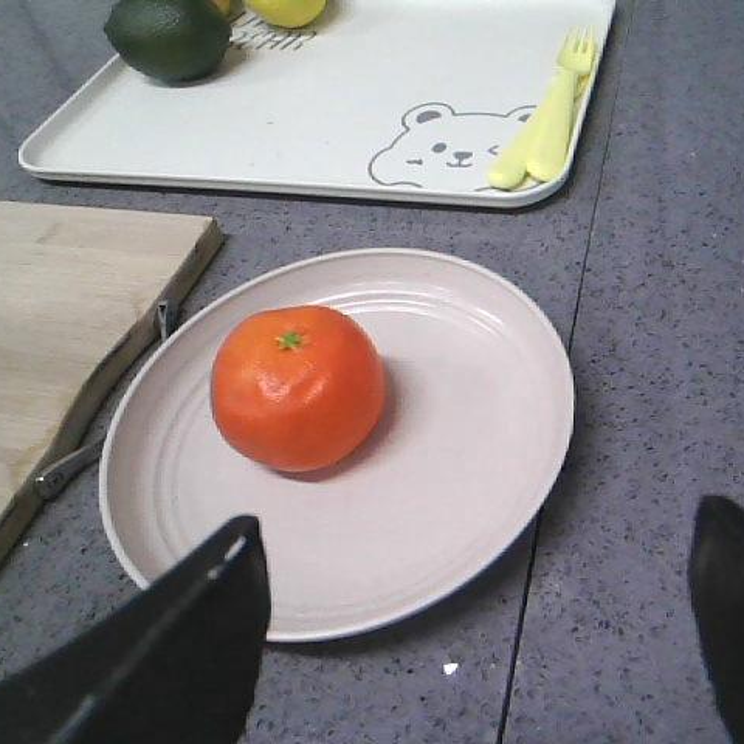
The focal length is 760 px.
- I want to know the distance between the gripper fingertips and the wooden cutting board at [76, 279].
Options: 208 mm | 683 mm | 377 mm
- 377 mm
- What's the spacing between the jaw tips and the off-white plate at [375, 535]?
Options: 196 mm | 122 mm
- 196 mm
- Quick one: lateral offset from the jaws to the orange at [296, 391]?
Options: left 72 mm | right 72 mm
- left 72 mm
